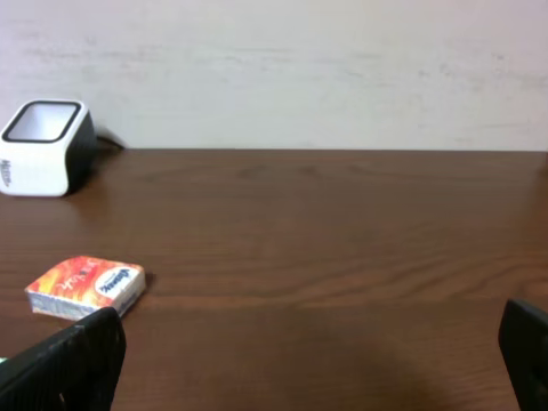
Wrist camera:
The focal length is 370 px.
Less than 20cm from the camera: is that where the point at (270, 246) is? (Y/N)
N
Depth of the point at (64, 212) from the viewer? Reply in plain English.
I'd say 44.2cm.
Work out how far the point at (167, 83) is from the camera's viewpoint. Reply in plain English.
I'd say 55.2cm.
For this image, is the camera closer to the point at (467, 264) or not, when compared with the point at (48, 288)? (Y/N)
N
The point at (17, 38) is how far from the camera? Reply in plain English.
It's about 52.1cm away.
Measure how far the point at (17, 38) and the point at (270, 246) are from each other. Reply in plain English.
About 45.0cm.
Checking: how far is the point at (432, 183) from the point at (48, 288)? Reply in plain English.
~46.1cm
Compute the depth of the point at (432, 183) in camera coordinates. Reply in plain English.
Close to 51.0cm.
